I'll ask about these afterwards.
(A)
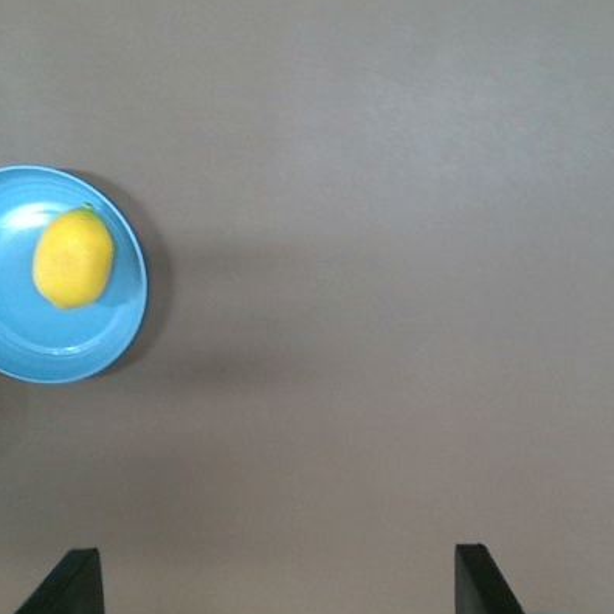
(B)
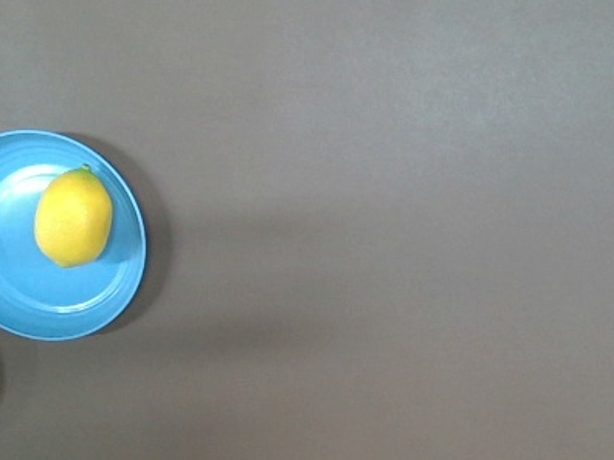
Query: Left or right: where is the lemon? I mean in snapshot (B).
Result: left
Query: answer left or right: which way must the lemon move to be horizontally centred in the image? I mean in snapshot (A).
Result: right
